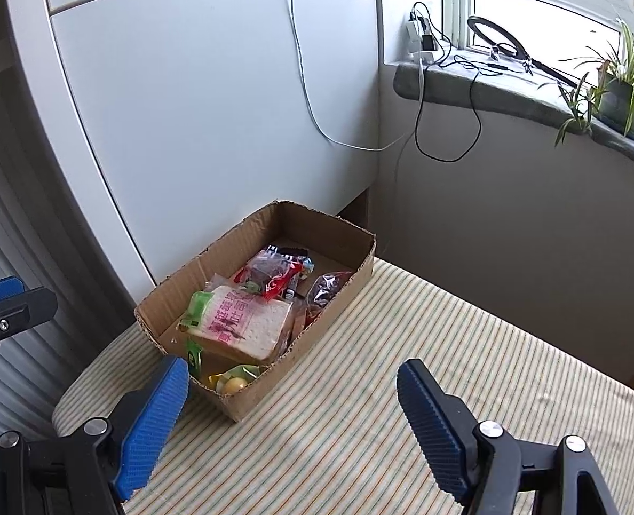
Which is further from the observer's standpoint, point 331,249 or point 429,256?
point 429,256

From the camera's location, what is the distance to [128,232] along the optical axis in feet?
1.157

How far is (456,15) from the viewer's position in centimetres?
94.6

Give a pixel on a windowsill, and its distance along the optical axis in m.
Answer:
(528, 98), 0.489 m

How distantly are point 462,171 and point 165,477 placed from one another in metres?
0.752

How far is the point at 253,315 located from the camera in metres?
0.343

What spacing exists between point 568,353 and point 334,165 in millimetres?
798

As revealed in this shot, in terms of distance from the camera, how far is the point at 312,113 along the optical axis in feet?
1.780

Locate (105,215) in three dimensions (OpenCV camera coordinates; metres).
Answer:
(-0.229, -0.049, 0.307)

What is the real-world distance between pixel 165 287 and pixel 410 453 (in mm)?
320

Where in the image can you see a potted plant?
[619,93]

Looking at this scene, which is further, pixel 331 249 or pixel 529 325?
pixel 529 325

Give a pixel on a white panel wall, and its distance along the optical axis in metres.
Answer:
(208, 114), 0.377 metres

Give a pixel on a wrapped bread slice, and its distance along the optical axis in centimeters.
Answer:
(243, 327), 33.1 centimeters

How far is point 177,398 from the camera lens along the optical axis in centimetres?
10.0

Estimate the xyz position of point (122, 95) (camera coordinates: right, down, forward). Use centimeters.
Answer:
(-19.8, -17.4, 27.1)

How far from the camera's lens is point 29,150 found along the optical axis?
0.942ft

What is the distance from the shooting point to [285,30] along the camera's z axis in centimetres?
40.9

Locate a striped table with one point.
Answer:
[359, 444]

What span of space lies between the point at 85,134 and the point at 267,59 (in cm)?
27.3

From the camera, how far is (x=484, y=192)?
0.660 m

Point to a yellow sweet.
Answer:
[235, 385]

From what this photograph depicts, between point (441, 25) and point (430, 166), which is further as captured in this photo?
point (441, 25)
